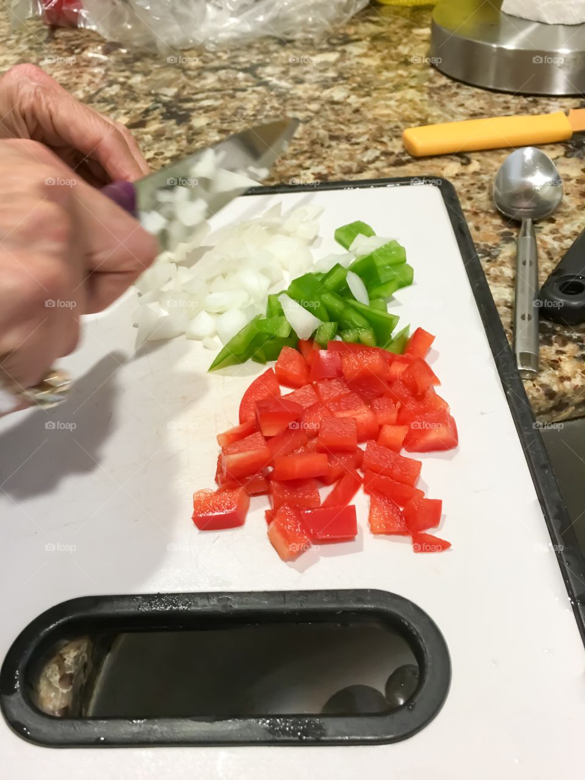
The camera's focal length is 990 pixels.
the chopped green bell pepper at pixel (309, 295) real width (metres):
0.014
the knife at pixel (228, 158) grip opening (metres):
0.031
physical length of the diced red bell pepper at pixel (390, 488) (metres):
0.026
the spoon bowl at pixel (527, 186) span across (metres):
0.038
